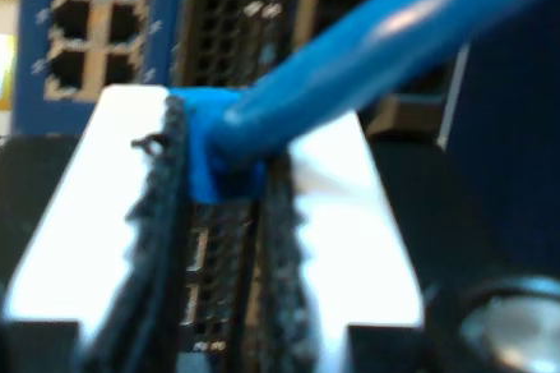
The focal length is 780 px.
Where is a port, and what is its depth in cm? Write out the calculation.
Location: (125, 24)
Edges: (124, 5), (124, 42)
Apparent span = 42 - 5 = 37 px
Actual span ≈ 1.1 cm
Distance = focal length * actual span / apparent span = 780 * 1.1 / 37 = 23.2 cm
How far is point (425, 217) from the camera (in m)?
0.079
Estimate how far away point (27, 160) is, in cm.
8.9
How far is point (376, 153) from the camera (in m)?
0.093
